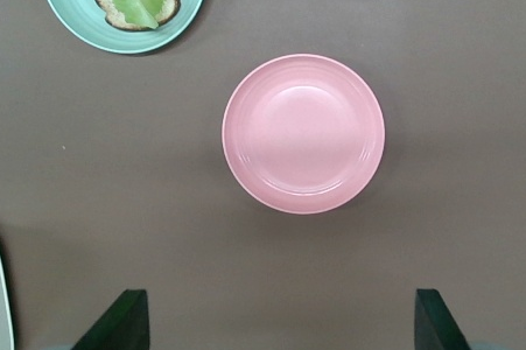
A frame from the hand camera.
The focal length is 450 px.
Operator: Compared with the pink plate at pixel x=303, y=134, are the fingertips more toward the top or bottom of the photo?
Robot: bottom
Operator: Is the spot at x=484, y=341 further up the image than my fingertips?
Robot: no
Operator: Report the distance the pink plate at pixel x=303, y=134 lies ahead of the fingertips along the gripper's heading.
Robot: 414 mm
